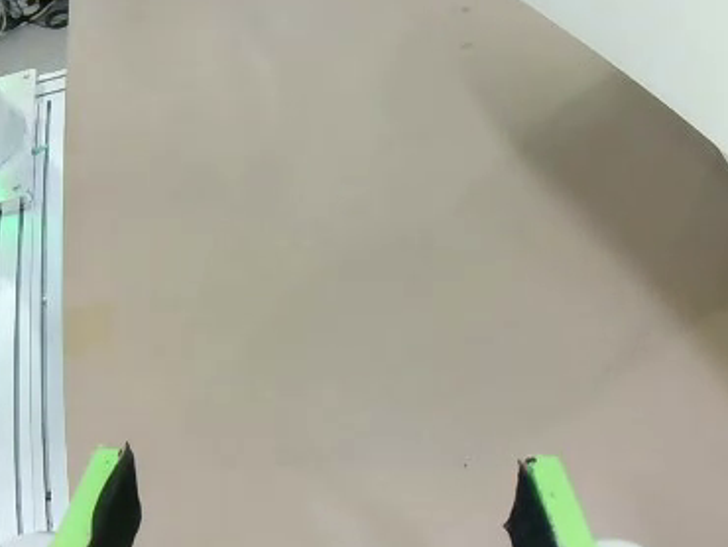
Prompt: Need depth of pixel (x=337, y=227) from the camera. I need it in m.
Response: 0.565

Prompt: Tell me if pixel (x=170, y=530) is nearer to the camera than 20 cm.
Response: no

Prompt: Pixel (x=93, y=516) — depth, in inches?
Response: 3.9

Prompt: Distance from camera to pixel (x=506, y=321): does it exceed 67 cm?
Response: no

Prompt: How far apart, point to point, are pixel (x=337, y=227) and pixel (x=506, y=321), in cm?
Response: 15.5

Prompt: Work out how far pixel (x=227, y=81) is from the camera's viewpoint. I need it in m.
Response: 0.660

